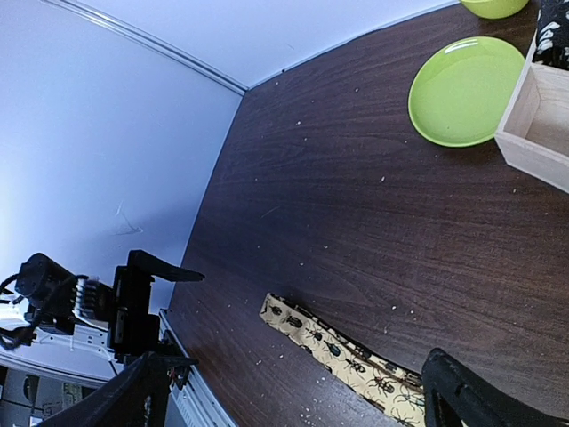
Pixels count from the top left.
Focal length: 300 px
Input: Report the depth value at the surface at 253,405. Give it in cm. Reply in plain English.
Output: From where the picture was taken, the surface at 253,405 is about 38.5cm away.
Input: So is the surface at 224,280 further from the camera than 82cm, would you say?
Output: no
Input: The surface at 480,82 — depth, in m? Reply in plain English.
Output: The distance from the camera to the surface at 480,82 is 0.262m.
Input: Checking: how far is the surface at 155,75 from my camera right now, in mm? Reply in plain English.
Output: The depth of the surface at 155,75 is 764mm.
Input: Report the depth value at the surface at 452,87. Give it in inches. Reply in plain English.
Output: The surface at 452,87 has a depth from the camera of 11.6in.
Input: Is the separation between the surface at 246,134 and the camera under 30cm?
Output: no
